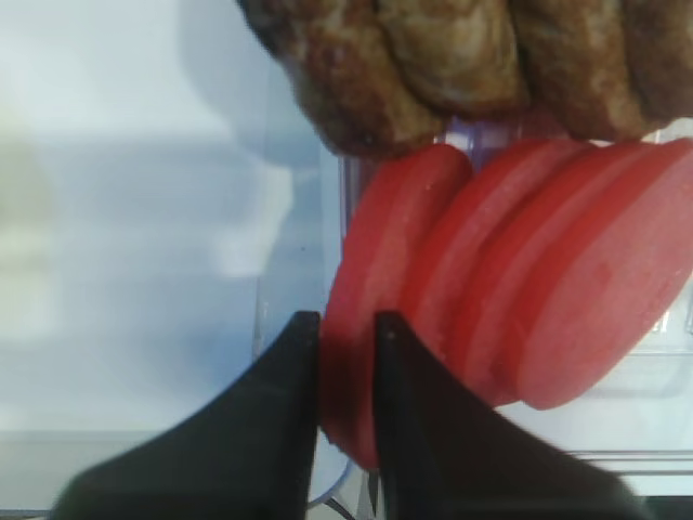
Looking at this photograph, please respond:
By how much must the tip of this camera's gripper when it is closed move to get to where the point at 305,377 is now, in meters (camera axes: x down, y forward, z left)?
(-0.002, -0.032, 0.007)

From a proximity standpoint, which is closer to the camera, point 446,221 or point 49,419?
point 446,221

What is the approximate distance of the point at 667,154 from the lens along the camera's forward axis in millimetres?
116

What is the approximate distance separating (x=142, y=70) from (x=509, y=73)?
10.4 centimetres

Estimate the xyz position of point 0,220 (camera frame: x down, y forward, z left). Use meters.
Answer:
(-0.007, 0.169, 0.111)

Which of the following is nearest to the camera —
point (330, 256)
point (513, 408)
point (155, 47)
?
point (155, 47)

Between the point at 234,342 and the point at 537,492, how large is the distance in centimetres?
14.5

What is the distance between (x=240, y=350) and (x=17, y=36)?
0.380 ft

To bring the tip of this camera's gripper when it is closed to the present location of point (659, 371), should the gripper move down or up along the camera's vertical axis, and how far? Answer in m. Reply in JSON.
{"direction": "down", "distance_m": 0.020}

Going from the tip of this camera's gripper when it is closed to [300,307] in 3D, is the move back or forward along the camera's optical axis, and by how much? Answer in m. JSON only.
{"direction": "forward", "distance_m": 0.056}

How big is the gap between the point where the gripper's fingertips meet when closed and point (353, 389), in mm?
13

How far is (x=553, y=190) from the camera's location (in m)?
0.117

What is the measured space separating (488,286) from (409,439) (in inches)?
2.18

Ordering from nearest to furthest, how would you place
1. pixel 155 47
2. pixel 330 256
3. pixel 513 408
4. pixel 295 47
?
pixel 295 47, pixel 155 47, pixel 330 256, pixel 513 408

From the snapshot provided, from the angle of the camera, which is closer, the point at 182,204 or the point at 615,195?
the point at 615,195

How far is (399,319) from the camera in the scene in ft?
0.370

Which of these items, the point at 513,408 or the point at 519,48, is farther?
the point at 513,408

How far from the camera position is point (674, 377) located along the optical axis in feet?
0.620

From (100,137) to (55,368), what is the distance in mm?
87

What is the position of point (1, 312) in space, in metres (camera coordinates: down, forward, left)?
(0.023, 0.181, 0.118)

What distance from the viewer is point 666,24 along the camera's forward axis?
0.315 ft

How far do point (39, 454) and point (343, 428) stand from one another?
14.9 centimetres

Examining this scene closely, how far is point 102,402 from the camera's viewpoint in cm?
19.3

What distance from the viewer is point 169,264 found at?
174 millimetres

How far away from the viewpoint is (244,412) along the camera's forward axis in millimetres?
75

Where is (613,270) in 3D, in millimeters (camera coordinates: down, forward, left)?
(6, 122, -60)

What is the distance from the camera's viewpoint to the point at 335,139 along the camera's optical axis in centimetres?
9.7
